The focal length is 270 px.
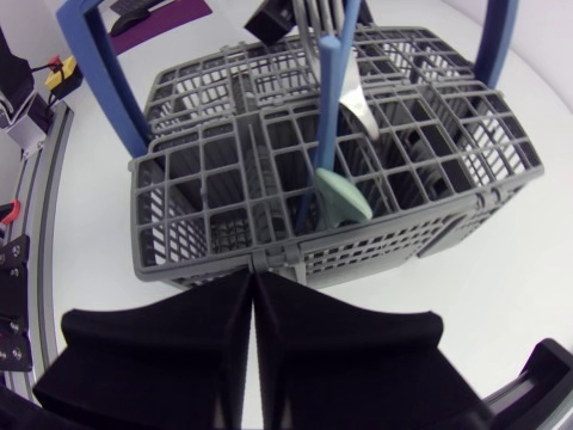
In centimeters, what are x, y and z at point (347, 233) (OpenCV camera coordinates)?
(2.3, 0.7, 10.1)

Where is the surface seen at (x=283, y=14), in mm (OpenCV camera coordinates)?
(1, -109, 119)

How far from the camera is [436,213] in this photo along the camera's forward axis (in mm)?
101

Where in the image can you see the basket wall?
(242, 227)

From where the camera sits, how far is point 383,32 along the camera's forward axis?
6.20 inches

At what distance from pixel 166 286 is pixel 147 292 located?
21 mm

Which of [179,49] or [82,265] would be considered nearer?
[82,265]

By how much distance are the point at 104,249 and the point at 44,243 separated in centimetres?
9.9

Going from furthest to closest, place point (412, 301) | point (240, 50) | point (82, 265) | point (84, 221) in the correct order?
1. point (84, 221)
2. point (82, 265)
3. point (412, 301)
4. point (240, 50)

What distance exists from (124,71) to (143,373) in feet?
1.792

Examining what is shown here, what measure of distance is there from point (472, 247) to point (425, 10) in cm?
53.7

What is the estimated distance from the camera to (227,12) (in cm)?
45.0

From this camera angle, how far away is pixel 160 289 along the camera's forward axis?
0.706ft

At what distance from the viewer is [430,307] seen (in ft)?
0.622

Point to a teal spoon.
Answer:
(340, 196)

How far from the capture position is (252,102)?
133mm

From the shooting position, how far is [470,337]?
172 mm

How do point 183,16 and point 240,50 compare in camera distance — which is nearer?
point 240,50

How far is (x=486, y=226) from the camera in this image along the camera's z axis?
8.31 inches
